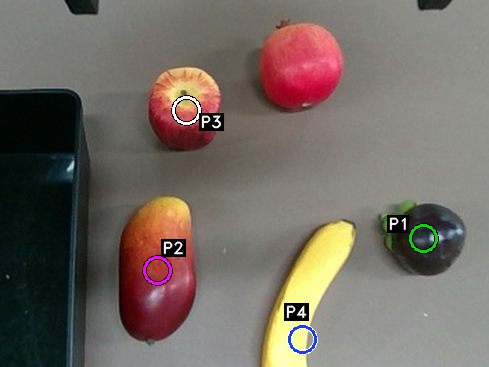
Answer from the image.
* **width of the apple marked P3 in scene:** 0.061m
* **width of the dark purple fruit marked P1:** 0.054m
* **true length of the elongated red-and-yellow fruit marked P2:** 0.115m
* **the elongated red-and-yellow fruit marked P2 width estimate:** 0.059m
